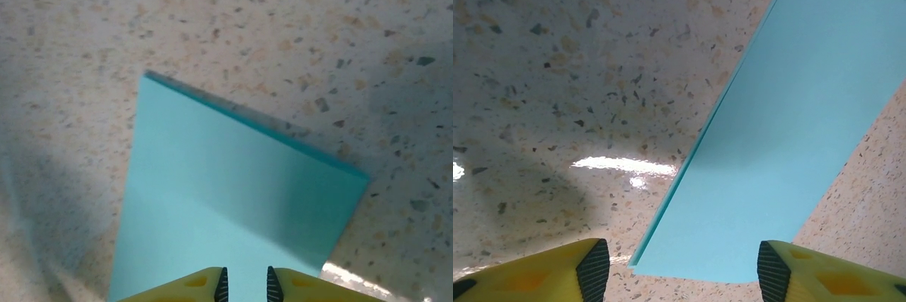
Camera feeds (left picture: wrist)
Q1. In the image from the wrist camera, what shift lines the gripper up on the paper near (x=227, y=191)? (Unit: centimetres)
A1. Left 0.8 cm; up 1.5 cm.

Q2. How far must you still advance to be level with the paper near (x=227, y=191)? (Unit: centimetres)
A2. 3.1 cm.

